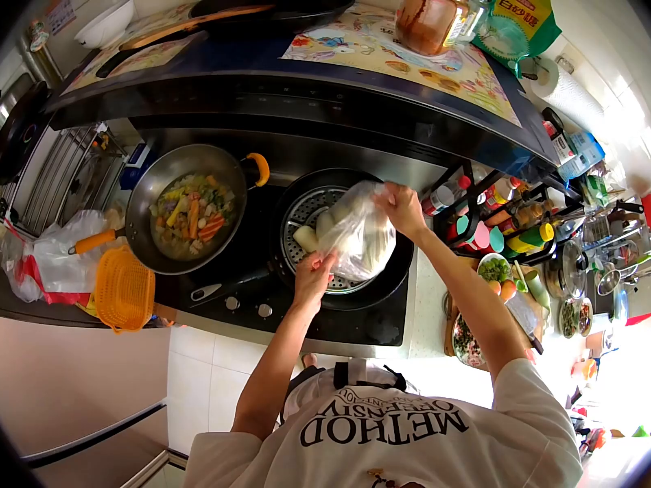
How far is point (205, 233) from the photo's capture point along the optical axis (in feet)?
1.876

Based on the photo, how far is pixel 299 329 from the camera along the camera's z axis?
0.388 meters

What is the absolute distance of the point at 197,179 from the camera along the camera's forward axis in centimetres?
61.8

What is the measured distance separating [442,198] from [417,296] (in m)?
0.294

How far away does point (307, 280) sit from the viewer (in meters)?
0.411

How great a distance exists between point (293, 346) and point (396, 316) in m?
0.388

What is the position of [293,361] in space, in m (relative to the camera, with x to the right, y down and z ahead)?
(-0.054, 0.195, 0.379)

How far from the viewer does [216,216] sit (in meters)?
0.589

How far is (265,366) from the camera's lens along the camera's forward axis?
0.357 metres

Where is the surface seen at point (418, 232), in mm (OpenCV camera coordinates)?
(157, -18, 401)

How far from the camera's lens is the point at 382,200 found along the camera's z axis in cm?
45.5

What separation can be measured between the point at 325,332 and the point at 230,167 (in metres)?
0.496

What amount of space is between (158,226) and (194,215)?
0.400ft

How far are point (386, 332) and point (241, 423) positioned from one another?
0.472m

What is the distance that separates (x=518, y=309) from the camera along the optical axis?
0.677m

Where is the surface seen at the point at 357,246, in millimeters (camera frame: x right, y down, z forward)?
(62, 5, 478)

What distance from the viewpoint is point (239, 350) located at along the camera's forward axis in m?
1.348

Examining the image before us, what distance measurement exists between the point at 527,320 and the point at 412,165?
2.384 feet
